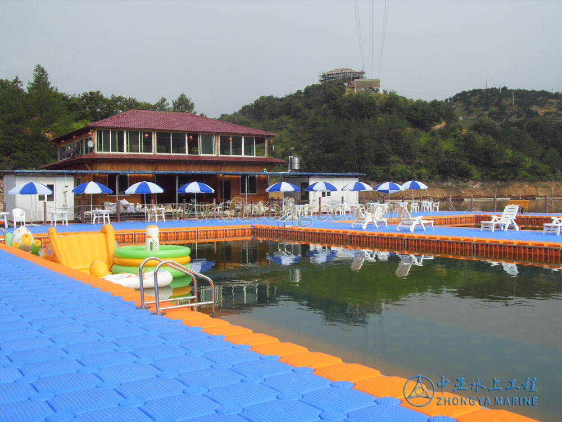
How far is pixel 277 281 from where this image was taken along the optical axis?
11.0m

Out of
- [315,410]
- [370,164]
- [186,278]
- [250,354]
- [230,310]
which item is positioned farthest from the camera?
[370,164]

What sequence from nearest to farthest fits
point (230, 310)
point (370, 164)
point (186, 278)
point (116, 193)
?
point (230, 310)
point (186, 278)
point (116, 193)
point (370, 164)

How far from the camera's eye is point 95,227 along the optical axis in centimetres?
1805

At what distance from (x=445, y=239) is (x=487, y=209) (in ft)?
91.3

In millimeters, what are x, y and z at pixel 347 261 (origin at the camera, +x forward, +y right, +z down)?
(13391, 1849, 1396)

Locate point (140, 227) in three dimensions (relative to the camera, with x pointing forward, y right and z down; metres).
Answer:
(18.05, -5.25, 0.62)

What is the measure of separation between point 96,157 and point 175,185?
618 cm

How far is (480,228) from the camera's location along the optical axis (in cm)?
1770

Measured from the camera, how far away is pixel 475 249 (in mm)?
13367

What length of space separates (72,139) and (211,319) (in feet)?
90.0

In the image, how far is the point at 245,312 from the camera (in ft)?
27.1

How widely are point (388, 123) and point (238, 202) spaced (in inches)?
1548

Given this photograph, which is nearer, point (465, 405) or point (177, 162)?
point (465, 405)

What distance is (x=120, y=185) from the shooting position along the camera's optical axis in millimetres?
25016

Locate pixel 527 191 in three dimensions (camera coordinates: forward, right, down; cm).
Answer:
(6159, 3147, -255)

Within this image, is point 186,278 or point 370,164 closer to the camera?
point 186,278

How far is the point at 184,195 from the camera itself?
2861 centimetres

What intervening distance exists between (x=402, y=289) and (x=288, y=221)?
12.3m

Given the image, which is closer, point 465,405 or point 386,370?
point 465,405

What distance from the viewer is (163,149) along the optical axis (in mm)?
27516

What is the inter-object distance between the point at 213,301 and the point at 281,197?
3256 centimetres

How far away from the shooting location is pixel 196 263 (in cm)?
1332
